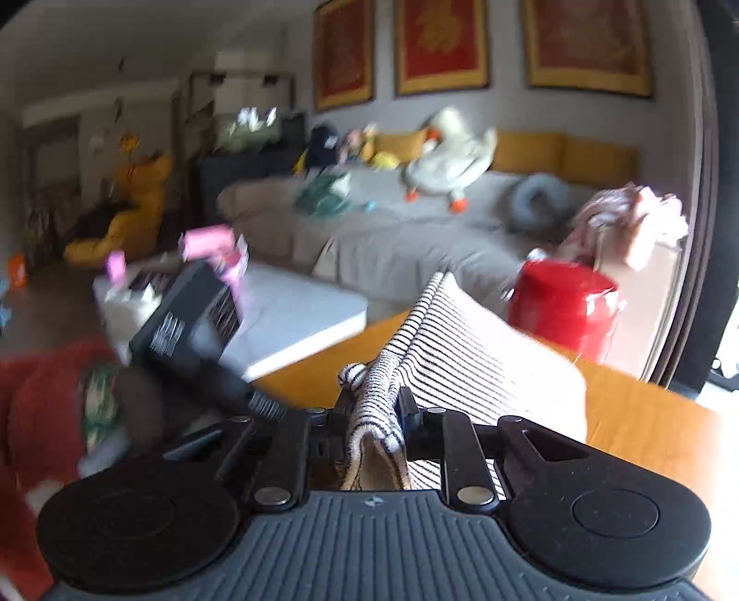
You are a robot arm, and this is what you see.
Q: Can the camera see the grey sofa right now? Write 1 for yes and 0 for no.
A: 1
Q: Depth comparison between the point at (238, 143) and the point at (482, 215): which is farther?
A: The point at (238, 143)
